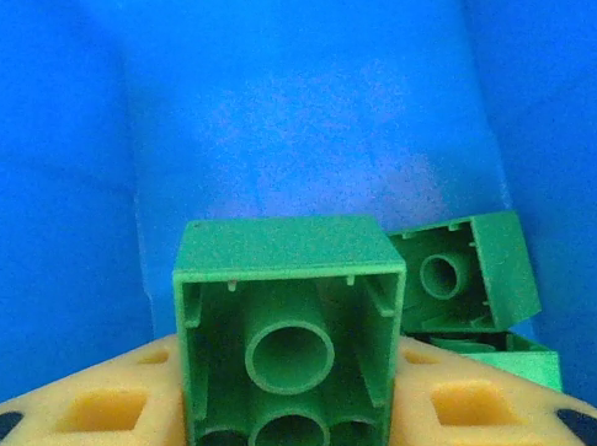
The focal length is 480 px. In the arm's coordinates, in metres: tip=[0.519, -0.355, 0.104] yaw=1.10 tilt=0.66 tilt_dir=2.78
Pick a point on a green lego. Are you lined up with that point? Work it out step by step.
Green lego: pixel (291, 256)
Spot straight below the gripper: (284, 363)
Offset right in the image ≈ 0.003 m
Offset up in the image ≈ 0.018 m
Image right, in the arm's axes = (cos(yaw), sin(yaw)) = (cos(1.10), sin(1.10)) = (0.454, 0.891)
Image up, in the arm's axes = (-sin(yaw), cos(yaw)) = (-0.891, 0.454)
Move = offset right × image right + offset up × image up = 0.003 × (0.454, 0.891) + 0.018 × (-0.891, 0.454) = (-0.015, 0.011) m
Target = tip + move = (0.519, -0.355) + (-0.015, 0.011) = (0.504, -0.344) m
Length of the move = √((-0.015)² + 0.011²) = 0.019 m
Lined up (within 0.02 m)? 0.019 < 0.02, so yes
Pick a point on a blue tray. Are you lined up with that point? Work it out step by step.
Blue tray: pixel (63, 133)
Spot straight below the gripper: (284, 363)
Offset right in the image ≈ -0.064 m
Offset up in the image ≈ 0.056 m
Image right, in the arm's axes = (cos(yaw), sin(yaw)) = (cos(1.10), sin(1.10)) = (0.454, 0.891)
Image up, in the arm's axes = (-sin(yaw), cos(yaw)) = (-0.891, 0.454)
Move = offset right × image right + offset up × image up = -0.064 × (0.454, 0.891) + 0.056 × (-0.891, 0.454) = (-0.079, -0.032) m
Target = tip + move = (0.519, -0.355) + (-0.079, -0.032) = (0.440, -0.387) m
Length of the move = √((-0.079)² + (-0.032)²) = 0.085 m
Lined up (within 0.02 m)? 0.085 ≥ 0.02, so no
